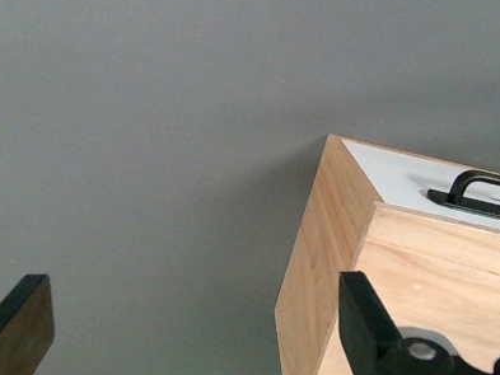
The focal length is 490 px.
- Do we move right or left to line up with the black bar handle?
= right
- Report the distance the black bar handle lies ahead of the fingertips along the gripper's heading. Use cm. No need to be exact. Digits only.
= 28
